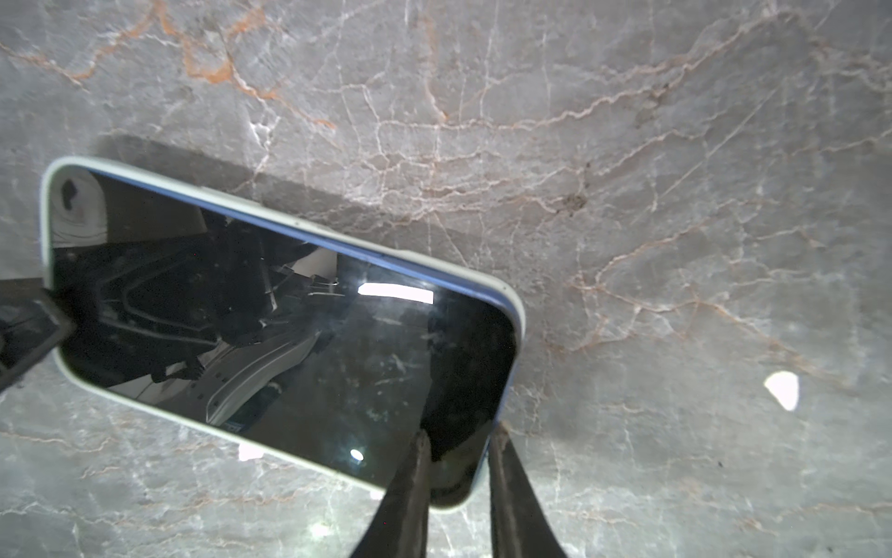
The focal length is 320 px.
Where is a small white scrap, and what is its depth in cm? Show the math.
Pixel: (782, 388)
Edges: (773, 372), (798, 401)
Size in the image = √((798 − 773)² + (401 − 372)²) = 38 px
Physical size ≈ 1.2 cm
Depth = focal length × physical size / size in the image = 320 × 1.2 / 38 = 10.1 cm
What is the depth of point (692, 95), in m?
0.085
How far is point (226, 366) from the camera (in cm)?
10.4
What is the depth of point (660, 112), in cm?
8.6
